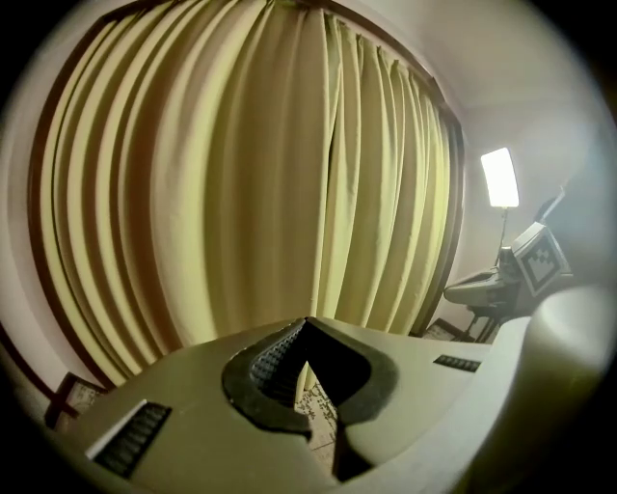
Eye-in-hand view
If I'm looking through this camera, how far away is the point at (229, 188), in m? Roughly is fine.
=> 0.41
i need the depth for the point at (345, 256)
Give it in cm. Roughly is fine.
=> 61
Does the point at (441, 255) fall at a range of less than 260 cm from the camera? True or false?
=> True
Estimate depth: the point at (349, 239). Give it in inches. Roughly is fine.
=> 24
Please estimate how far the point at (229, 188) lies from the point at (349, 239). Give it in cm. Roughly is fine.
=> 49
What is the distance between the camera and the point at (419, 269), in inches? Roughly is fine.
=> 38
